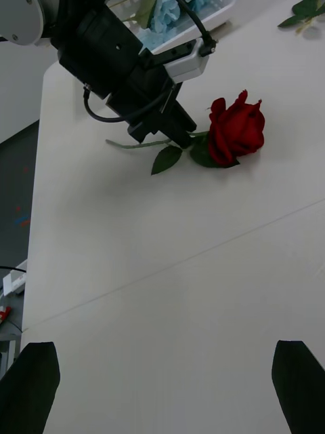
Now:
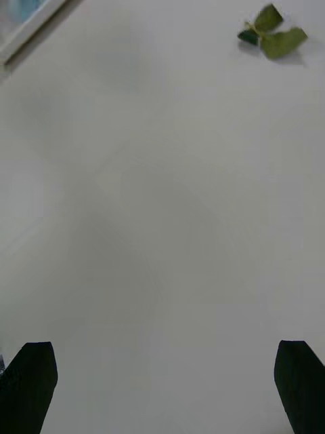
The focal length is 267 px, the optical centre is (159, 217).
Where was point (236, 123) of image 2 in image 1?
out of view
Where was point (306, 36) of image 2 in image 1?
out of view
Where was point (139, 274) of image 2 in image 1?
out of view
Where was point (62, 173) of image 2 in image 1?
[158, 245]
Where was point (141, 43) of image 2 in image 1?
[300, 106]
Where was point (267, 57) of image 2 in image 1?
out of view
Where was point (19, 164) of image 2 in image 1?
[103, 211]
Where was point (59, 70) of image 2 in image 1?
hidden
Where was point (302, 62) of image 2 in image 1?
out of view
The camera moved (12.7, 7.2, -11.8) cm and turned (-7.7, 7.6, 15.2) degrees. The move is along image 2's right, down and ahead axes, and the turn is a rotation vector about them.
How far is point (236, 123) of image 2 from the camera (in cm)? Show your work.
Match in image 1: out of view, so can't triangulate
Depth by eye ≈ 35.6 cm
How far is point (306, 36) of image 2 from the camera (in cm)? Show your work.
Match in image 1: out of view, so can't triangulate
Depth by eye ≈ 33.5 cm
